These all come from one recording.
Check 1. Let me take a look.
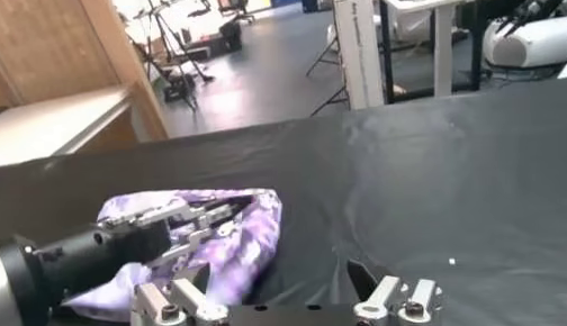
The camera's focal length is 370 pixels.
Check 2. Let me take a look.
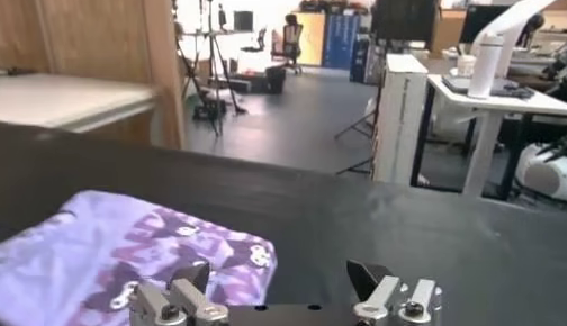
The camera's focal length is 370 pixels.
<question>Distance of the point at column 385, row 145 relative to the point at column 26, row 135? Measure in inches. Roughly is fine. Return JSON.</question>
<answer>{"answer_in": 40}</answer>
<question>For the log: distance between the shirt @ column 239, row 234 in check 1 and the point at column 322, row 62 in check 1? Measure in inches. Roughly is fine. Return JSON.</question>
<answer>{"answer_in": 140}</answer>
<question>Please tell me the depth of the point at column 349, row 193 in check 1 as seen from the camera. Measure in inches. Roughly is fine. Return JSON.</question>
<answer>{"answer_in": 19}</answer>
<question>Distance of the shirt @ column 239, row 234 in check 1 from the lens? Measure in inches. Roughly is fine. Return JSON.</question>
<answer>{"answer_in": 15}</answer>
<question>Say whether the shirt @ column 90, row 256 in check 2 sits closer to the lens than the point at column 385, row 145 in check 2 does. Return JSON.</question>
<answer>{"answer": true}</answer>
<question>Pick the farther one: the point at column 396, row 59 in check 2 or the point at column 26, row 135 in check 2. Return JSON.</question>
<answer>{"answer": "point at column 396, row 59 in check 2"}</answer>
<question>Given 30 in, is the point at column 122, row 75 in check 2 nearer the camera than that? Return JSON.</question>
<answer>{"answer": false}</answer>
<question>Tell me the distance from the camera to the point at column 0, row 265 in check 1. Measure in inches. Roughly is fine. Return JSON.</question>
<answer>{"answer_in": 9}</answer>
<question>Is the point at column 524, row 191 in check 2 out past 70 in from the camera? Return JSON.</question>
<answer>{"answer": true}</answer>
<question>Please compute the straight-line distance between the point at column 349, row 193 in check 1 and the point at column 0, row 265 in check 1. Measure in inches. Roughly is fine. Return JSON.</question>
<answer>{"answer_in": 15}</answer>
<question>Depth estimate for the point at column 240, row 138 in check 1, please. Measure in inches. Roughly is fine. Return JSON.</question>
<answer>{"answer_in": 27}</answer>
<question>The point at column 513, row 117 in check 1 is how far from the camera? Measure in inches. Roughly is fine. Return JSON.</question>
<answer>{"answer_in": 21}</answer>
